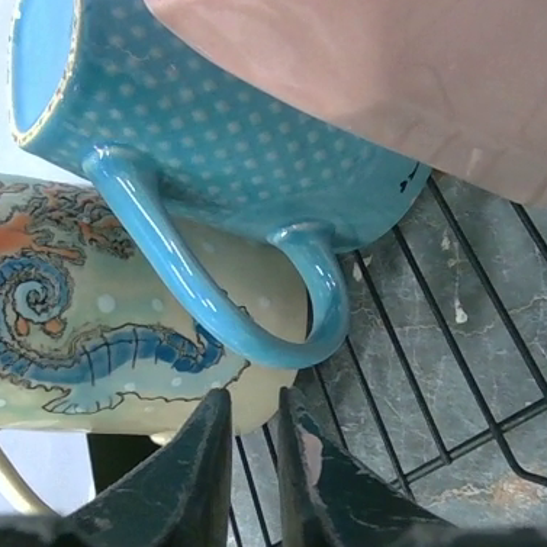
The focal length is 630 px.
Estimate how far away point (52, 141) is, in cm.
14.6
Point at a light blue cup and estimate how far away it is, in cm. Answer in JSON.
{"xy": [189, 148], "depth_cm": 14.9}
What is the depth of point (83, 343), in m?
0.178
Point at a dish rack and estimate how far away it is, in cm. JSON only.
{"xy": [411, 359], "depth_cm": 21.8}
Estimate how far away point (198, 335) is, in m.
0.197
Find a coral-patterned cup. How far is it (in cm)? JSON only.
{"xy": [5, 322], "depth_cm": 16.6}
